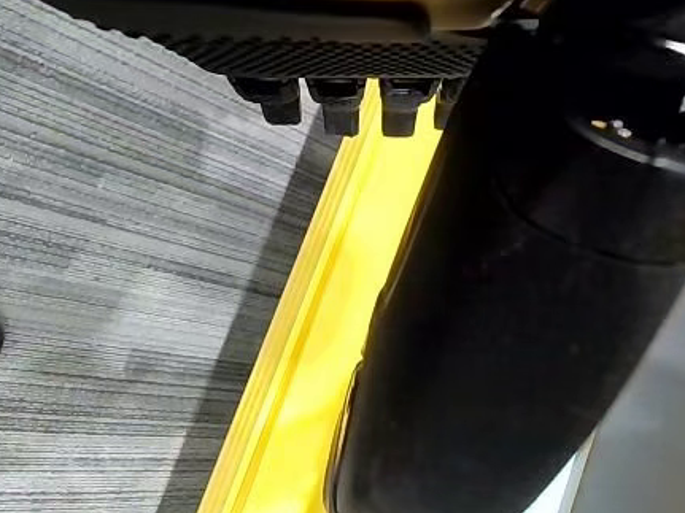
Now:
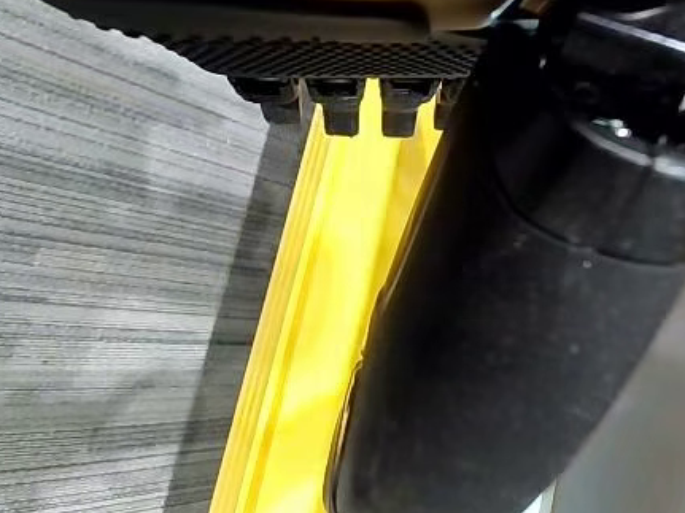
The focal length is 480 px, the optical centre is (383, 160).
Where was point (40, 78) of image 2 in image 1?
hidden
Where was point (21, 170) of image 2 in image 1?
[97, 94]
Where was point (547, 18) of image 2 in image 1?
on the gripper
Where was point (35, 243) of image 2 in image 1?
[101, 163]
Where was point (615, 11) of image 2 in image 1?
on the gripper
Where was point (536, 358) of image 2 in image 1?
on the gripper
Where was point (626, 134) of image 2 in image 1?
on the gripper
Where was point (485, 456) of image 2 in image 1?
on the gripper
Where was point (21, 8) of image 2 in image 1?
out of view
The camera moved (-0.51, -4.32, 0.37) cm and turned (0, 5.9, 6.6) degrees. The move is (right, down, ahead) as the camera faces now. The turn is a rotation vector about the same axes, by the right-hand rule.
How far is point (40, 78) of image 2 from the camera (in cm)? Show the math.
Match in image 1: hidden, so can't triangulate
Depth by eye ≈ 49.6 cm
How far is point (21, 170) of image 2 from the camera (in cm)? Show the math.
Match in image 1: (97, 94)
Lens distortion: small
Without the rotation = (97, 94) rotated by (0, -5.9, -6.6) degrees = (19, 128)
Parallax in y = 128 − 170 = -42 px
Pixels from centre = 128 − 160 = -32 px
Depth = (focal length × move down − pixels from centre × move ahead) / parallax = (480 × (-4.32) − (-32) × 0.37) / (-42) = (-2073.6 − (-11.84)) / (-42) = -2061.76 / (-42) = 49.1 cm
